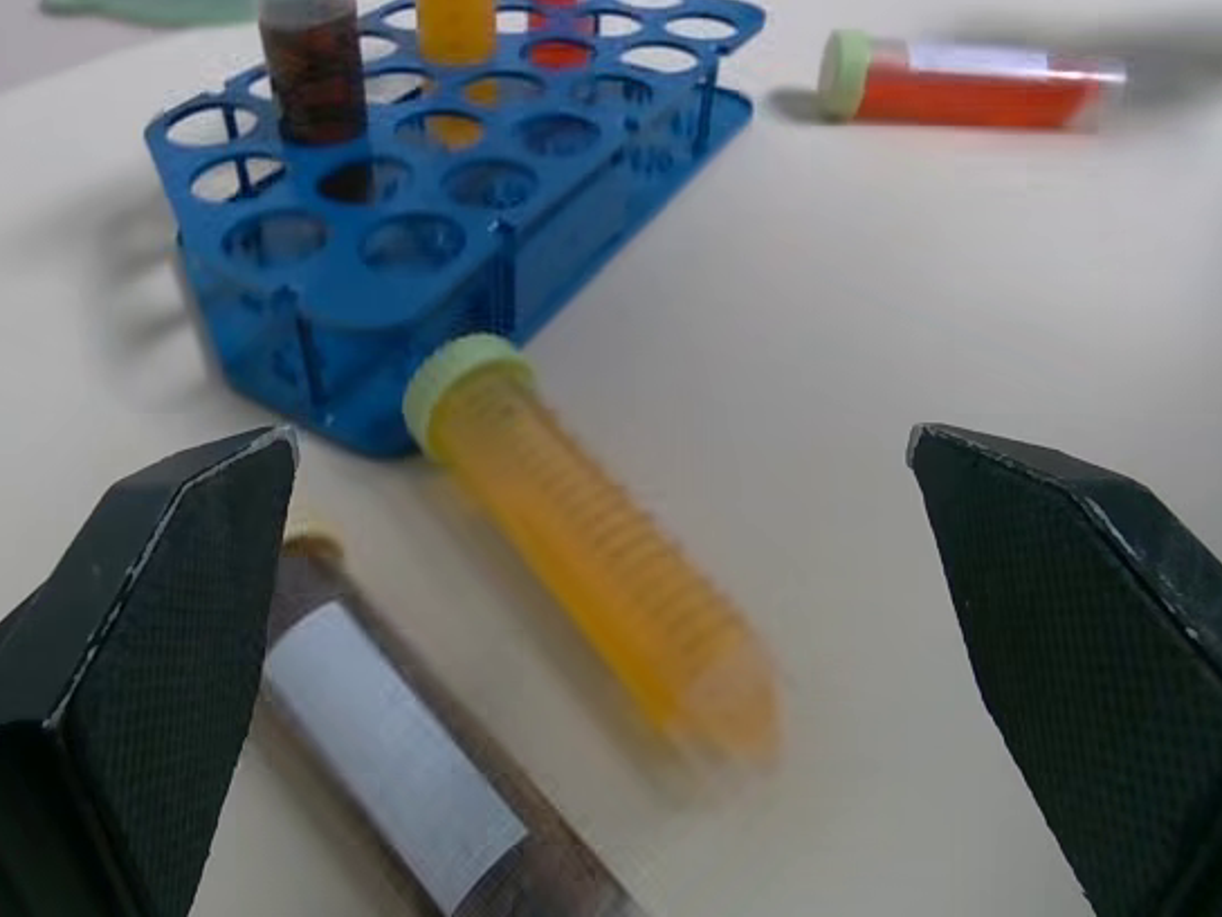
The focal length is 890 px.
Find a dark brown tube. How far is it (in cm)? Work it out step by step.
Location: (486, 848)
Edges: (360, 817), (473, 721)
Size in pixels = √((473 − 360)² + (817 − 721)²) = 148 px
Real size ≈ 2.4 cm
Depth = focal length × real size ÷ size in pixels = 890 × 2.4 ÷ 148 = 14.4 cm
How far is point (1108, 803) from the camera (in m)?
0.069
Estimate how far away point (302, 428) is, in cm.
24.4
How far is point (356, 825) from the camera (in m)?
0.152
